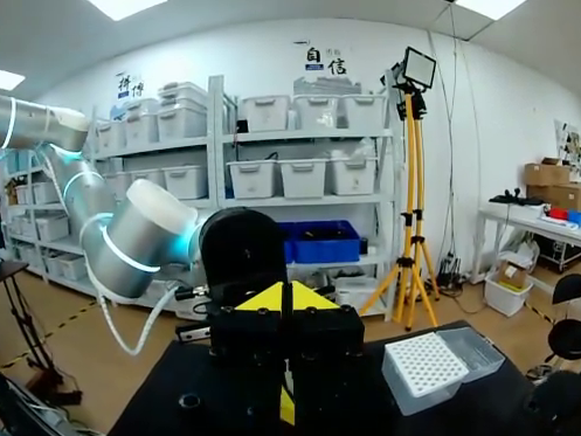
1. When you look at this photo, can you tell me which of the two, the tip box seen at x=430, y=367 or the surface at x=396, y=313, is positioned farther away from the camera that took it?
surface at x=396, y=313
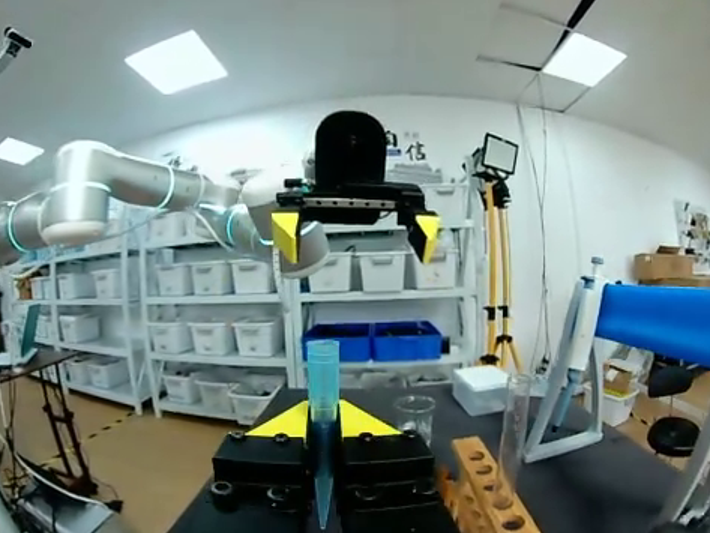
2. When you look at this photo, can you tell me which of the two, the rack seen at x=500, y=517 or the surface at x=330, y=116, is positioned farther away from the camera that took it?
surface at x=330, y=116
